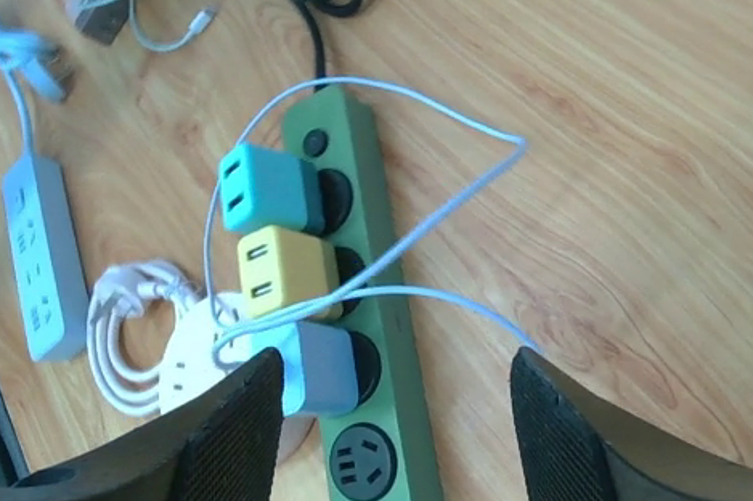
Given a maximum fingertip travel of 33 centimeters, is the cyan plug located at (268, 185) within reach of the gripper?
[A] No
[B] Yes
[B] Yes
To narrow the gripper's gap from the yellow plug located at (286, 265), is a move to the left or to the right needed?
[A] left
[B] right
[A] left
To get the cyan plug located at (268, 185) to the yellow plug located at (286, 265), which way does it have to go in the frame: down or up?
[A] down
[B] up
[A] down
